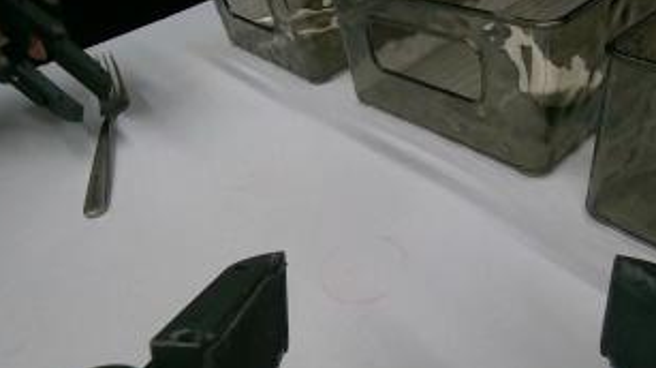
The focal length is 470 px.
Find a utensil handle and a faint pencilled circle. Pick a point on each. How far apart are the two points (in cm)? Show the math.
Utensil handle: pixel (99, 180), depth ≈ 29.7 cm
Faint pencilled circle: pixel (366, 264), depth ≈ 21.3 cm
Gap across the image ≈ 18.5 cm
Depth gap = 29.7 − 21.3 = 8.4 cm
Distance = √(gap across the image² + depth gap²) = √(18.5² + 8.4²) = 20.3 cm
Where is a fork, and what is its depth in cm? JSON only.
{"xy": [114, 103], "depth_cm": 35.1}
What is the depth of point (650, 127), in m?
0.16
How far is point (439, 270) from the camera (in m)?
0.20
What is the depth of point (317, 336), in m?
0.19
